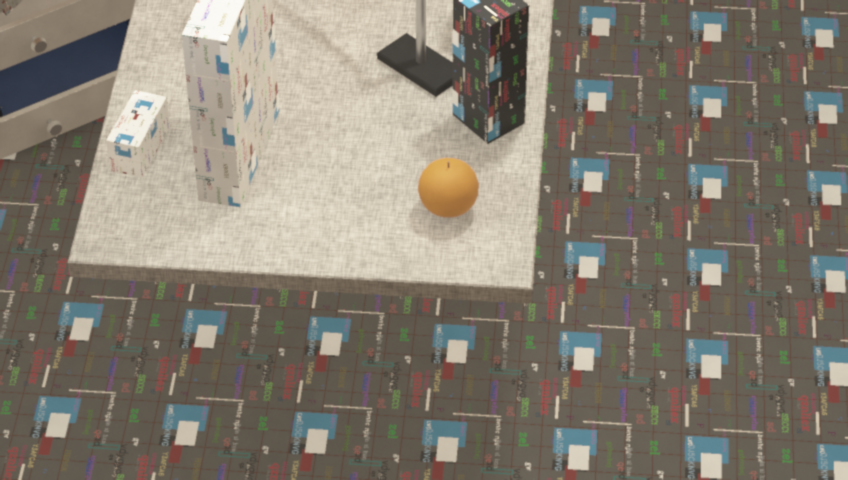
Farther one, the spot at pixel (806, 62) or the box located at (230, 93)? That would be the spot at pixel (806, 62).
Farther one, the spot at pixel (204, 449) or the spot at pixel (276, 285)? That would be the spot at pixel (204, 449).
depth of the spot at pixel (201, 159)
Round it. It's roughly 3.1 m from the lens.
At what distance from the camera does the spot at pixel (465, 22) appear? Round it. Looks like 3.1 m.
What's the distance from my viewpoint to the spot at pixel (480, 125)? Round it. 3.2 m.
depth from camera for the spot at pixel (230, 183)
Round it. 3.1 m from the camera.
